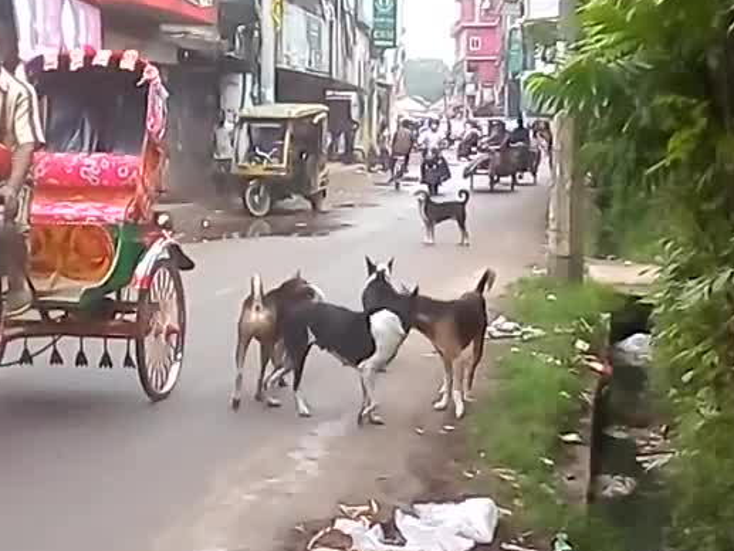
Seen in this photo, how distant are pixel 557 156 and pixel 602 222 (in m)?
2.61

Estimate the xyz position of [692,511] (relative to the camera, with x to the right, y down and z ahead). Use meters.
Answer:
(1.38, 1.01, 6.35)

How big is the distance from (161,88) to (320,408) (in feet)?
6.79

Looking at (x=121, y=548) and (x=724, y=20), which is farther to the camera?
(x=121, y=548)

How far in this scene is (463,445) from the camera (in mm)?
7827

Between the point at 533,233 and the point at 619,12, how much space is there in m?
17.1

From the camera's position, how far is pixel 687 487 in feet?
21.5

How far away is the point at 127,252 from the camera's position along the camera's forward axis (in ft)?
26.3

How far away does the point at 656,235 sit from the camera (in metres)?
8.05

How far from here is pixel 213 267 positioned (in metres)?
15.7

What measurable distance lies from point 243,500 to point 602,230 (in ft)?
36.4

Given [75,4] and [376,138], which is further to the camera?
[376,138]

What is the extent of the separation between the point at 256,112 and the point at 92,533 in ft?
63.4

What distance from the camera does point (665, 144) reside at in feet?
18.8

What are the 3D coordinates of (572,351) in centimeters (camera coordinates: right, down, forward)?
(142, 52, 1031)

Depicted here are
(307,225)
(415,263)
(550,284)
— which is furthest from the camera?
(307,225)

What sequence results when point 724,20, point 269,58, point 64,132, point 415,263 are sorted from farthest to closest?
point 269,58, point 415,263, point 64,132, point 724,20

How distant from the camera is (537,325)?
11.6 meters

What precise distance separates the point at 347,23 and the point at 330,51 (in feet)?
16.6

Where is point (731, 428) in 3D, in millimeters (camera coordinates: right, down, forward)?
(1415, 592, 5790)

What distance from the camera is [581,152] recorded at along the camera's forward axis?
6.69m

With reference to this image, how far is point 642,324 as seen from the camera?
39.6ft

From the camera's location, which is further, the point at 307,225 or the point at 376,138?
the point at 376,138
